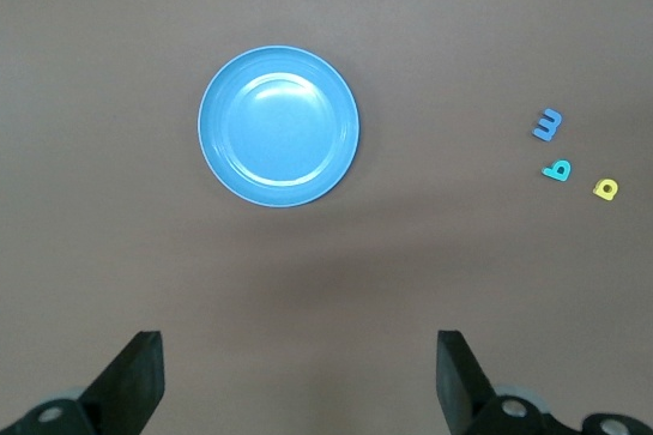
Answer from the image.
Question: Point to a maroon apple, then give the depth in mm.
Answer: No maroon apple in view, so I can't say.

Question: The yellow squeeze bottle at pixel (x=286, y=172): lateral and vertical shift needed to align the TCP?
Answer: I can't see the yellow squeeze bottle here.

